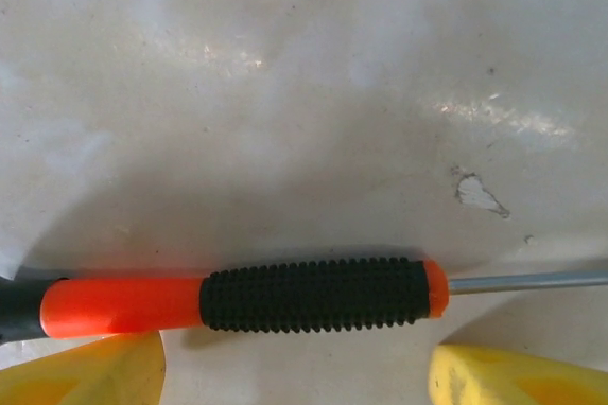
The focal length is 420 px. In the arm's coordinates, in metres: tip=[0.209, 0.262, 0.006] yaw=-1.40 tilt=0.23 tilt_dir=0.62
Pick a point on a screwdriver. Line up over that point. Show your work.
Screwdriver: at (279, 297)
Spot straight below the gripper: (302, 349)
Gap right in the image ≈ -0.003 m
Gap up in the image ≈ 0.017 m
Image right, in the arm's axes = (cos(yaw), sin(yaw)) = (cos(-1.40), sin(-1.40)) = (0.170, -0.985)
Image up, in the arm's axes = (-sin(yaw), cos(yaw)) = (0.985, 0.170)
Move = gap right * image right + gap up * image up = -0.003 * (0.170, -0.985) + 0.017 * (0.985, 0.170) = (0.016, 0.006) m
New position = tip + move = (0.209, 0.262) + (0.016, 0.006) = (0.225, 0.268) m
Distance to move = sqrt(0.016^2 + 0.006^2) = 0.017 m
Lined up before moving (within 0.02 m)? 0.017 < 0.02, so yes
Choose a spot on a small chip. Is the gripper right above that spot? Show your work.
Small chip: at (480, 193)
Spot straight below the gripper: (302, 349)
Gap right in the image ≈ 0.035 m
Gap up in the image ≈ 0.037 m
Image right, in the arm's axes = (cos(yaw), sin(yaw)) = (cos(-1.40), sin(-1.40)) = (0.170, -0.985)
Image up, in the arm's axes = (-sin(yaw), cos(yaw)) = (0.985, 0.170)
Move = gap right * image right + gap up * image up = 0.035 * (0.170, -0.985) + 0.037 * (0.985, 0.170) = (0.042, -0.028) m
New position = tip + move = (0.209, 0.262) + (0.042, -0.028) = (0.251, 0.234) m
Distance to move = sqrt(0.042^2 + (-0.028)^2) = 0.050 m
Lined up (within 0.02 m)? 0.050 >= 0.02, so no
